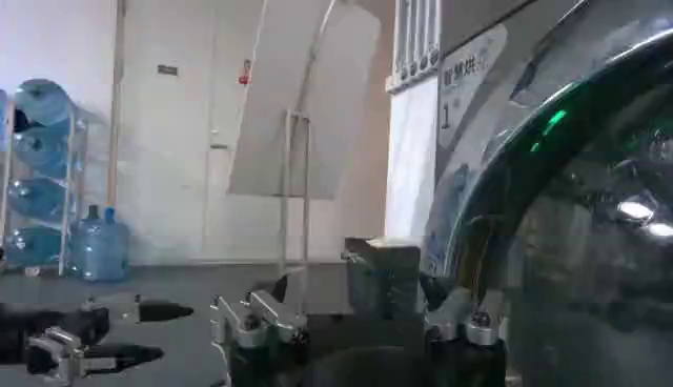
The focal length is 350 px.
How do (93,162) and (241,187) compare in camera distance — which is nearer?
(241,187)

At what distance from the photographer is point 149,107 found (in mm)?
2764

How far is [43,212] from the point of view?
2318mm

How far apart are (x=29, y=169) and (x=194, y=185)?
1043 mm

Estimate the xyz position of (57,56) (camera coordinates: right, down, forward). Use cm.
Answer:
(-206.2, -104.7, 250.8)

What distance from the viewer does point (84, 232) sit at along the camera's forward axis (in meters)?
2.293

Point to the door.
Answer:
[589,242]

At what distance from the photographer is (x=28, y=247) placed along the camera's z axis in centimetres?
228.0

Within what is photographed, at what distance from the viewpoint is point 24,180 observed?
2240mm

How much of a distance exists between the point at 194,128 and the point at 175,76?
0.442 meters

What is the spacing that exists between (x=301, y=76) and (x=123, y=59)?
2047mm

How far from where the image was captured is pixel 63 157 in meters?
2.368

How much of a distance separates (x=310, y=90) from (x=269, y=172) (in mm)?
392

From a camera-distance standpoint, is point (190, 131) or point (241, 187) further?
point (190, 131)

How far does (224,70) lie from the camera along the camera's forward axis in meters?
2.953

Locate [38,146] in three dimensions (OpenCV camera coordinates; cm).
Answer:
(-200.3, -35.5, 228.2)

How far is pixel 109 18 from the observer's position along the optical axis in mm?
2626

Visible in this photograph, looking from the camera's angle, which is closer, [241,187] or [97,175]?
[241,187]
